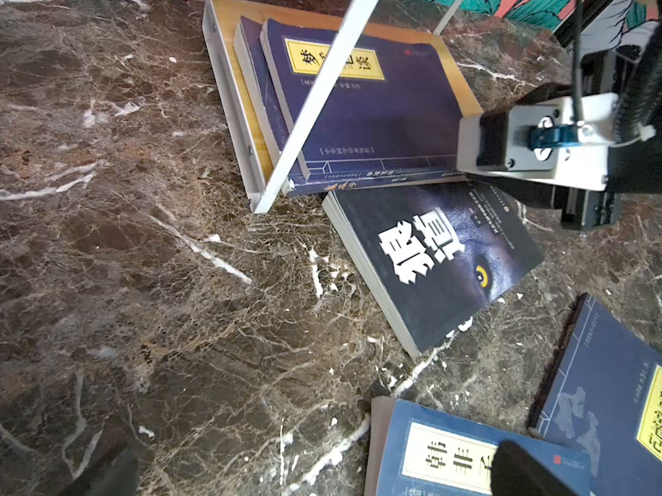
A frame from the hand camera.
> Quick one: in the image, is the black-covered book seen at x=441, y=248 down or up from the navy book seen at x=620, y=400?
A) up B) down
A)
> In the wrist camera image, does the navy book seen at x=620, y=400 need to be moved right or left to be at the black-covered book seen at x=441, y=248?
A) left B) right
A)
